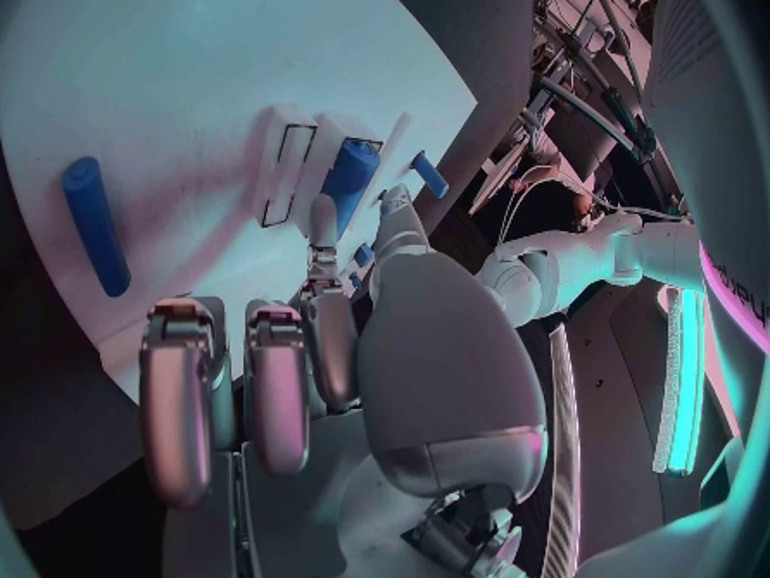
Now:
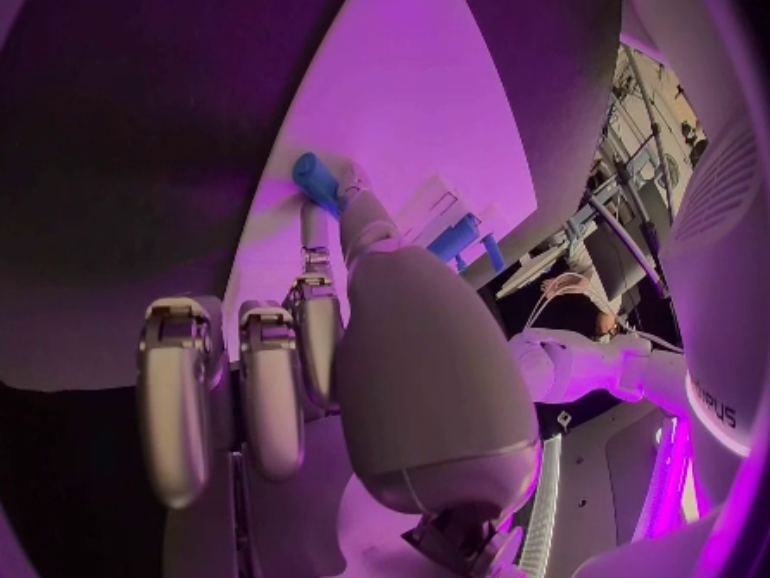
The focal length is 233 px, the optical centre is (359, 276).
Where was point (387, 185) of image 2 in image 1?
[196, 169]
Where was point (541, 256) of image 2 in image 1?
[504, 158]
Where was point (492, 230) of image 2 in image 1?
[422, 149]
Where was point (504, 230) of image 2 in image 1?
[445, 146]
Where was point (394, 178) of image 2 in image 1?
[200, 155]
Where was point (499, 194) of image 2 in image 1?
[410, 99]
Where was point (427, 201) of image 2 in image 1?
[273, 155]
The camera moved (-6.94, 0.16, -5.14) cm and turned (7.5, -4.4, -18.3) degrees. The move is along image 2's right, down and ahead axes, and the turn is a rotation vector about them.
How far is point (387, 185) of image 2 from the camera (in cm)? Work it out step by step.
Same point in image 1: (196, 169)
Lens distortion: too large to triangulate
Estimated depth ~ 14.5 cm
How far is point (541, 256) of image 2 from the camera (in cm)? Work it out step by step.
Same point in image 1: (504, 158)
Lens distortion: too large to triangulate
Estimated depth ~ 130.9 cm
